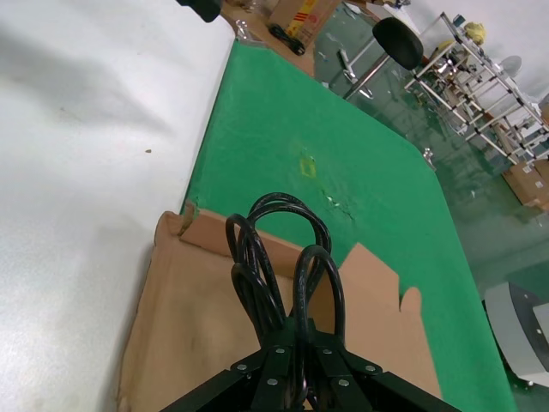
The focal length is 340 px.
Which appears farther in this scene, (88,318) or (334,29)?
(334,29)

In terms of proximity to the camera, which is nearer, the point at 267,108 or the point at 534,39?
the point at 267,108

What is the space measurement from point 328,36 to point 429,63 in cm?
160.7

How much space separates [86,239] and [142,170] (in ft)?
0.347

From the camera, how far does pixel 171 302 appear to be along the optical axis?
0.312 meters

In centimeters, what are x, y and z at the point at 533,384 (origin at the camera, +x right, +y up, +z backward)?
(156.6, -107.9, -202.9)

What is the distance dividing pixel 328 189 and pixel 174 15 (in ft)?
1.329

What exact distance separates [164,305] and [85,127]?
218 millimetres

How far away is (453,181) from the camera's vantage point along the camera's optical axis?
3.412 metres

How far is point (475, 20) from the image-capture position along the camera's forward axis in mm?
3934

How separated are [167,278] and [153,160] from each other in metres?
0.151

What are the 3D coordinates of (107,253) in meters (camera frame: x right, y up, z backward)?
(-0.158, -0.043, -0.312)

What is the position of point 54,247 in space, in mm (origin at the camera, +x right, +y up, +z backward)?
(-193, -34, -290)

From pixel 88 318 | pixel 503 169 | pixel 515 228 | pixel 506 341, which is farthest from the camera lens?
pixel 503 169

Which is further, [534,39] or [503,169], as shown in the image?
[503,169]

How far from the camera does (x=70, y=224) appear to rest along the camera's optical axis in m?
0.308

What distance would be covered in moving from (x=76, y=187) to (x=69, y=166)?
0.026 m

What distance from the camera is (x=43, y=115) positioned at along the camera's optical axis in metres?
0.349

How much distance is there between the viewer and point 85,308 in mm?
279

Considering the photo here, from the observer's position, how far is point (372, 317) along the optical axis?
1.351ft

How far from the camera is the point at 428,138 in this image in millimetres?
3671

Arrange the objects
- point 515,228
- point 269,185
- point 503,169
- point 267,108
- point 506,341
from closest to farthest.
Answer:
1. point 269,185
2. point 267,108
3. point 506,341
4. point 515,228
5. point 503,169

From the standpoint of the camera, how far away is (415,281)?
22.50 inches
